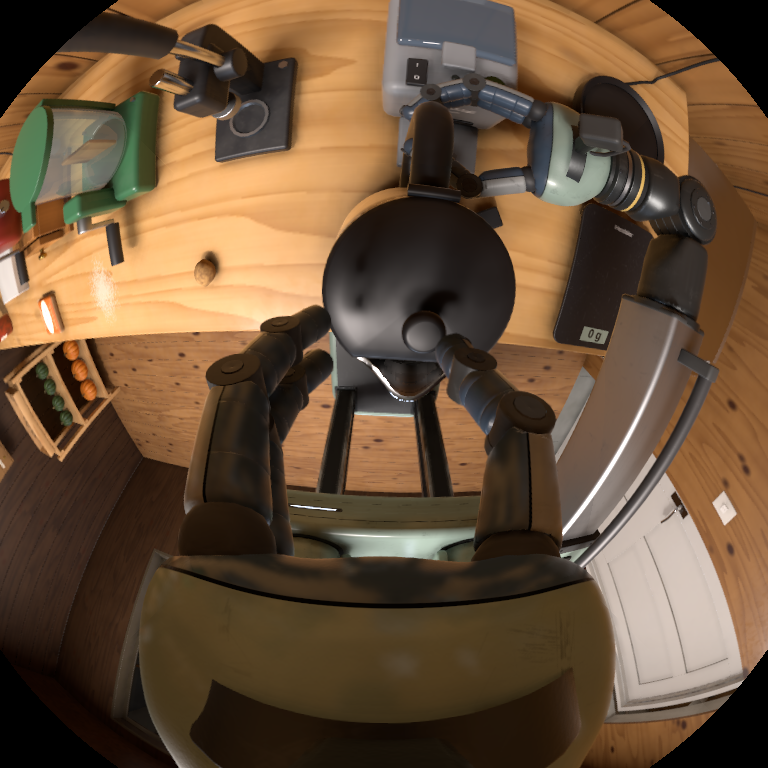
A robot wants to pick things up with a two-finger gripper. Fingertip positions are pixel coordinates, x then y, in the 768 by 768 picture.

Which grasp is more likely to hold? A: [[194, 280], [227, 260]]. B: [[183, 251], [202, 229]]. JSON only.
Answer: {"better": "A", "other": "misses"}

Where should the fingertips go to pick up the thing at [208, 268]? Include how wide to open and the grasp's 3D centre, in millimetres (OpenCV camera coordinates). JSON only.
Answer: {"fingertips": [[195, 249], [225, 289]], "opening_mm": 77, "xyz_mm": [-242, -160, 317]}

